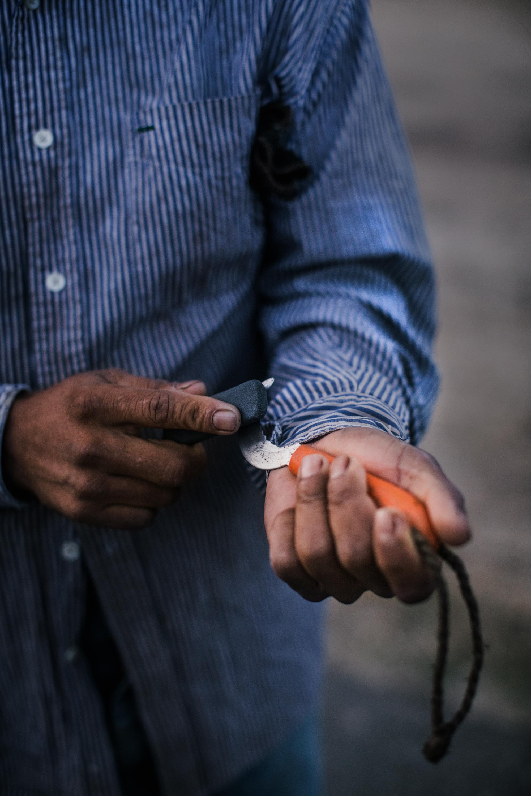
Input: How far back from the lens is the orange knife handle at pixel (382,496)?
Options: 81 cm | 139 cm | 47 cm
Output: 47 cm
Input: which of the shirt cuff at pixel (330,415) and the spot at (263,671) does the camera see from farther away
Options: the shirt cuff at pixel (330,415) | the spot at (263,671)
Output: the spot at (263,671)
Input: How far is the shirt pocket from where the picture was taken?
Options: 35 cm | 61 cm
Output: 61 cm
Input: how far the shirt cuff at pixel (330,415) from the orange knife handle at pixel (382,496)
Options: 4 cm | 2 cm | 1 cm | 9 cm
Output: 9 cm
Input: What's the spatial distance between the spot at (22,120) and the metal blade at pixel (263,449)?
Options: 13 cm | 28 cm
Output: 28 cm
